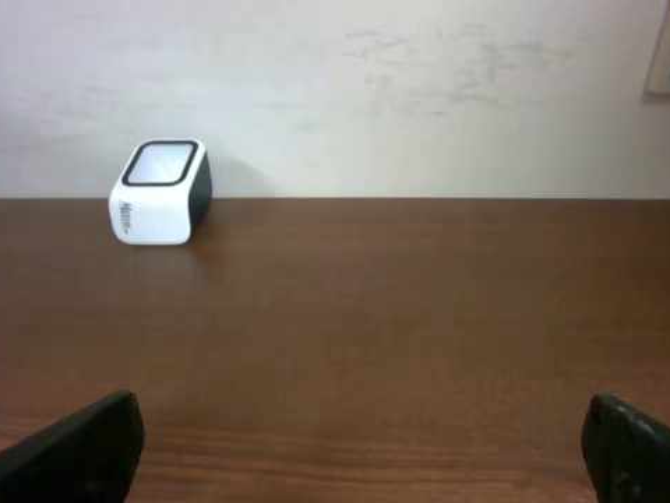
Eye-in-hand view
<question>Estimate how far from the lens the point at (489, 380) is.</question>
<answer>0.325 meters.</answer>
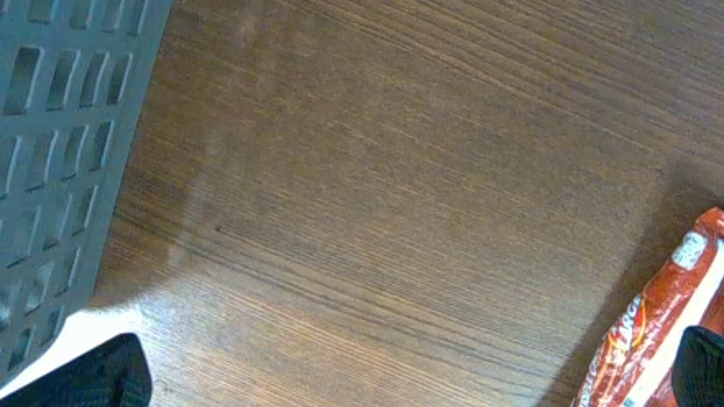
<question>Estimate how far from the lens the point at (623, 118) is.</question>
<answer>0.287 meters.</answer>
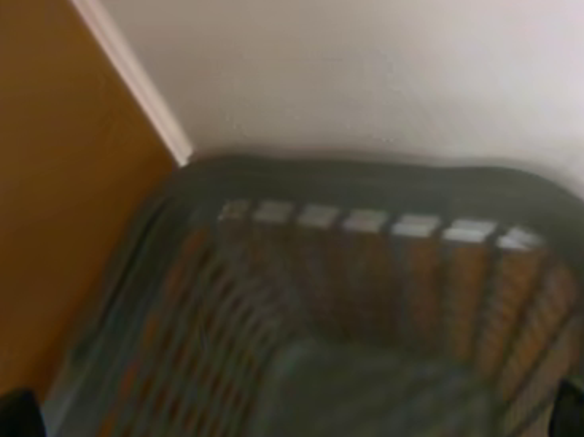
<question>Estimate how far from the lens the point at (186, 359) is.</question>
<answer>0.400 meters.</answer>
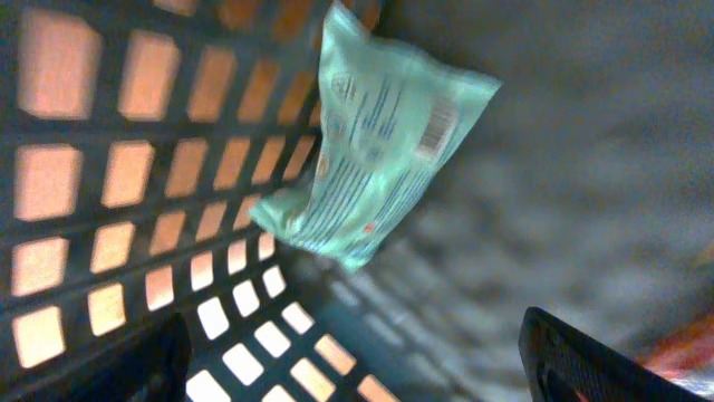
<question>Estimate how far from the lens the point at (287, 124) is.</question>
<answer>0.175 meters.</answer>
